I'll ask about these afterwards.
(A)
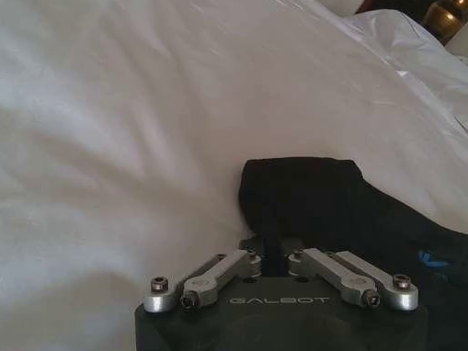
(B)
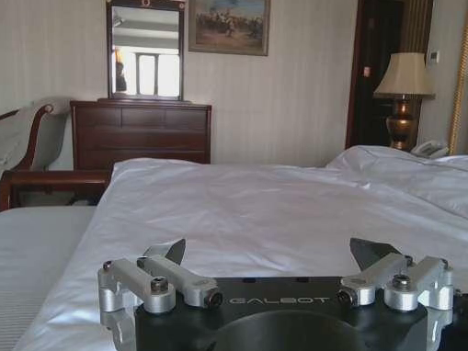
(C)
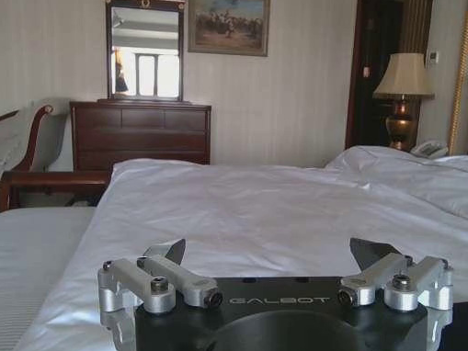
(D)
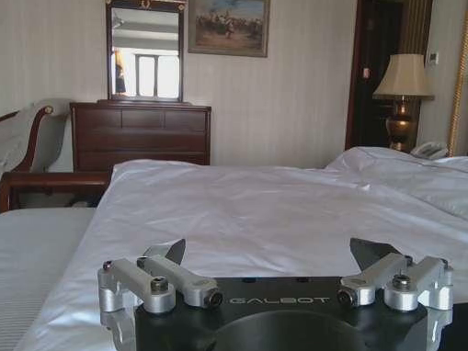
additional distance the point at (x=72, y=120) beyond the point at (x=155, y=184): 166.5 cm
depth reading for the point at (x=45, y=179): 161.9 cm
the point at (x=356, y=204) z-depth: 113.6 cm
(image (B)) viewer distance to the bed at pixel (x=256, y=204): 110.6 cm
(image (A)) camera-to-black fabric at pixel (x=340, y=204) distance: 25.9 cm
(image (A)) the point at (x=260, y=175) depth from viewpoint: 23.6 cm
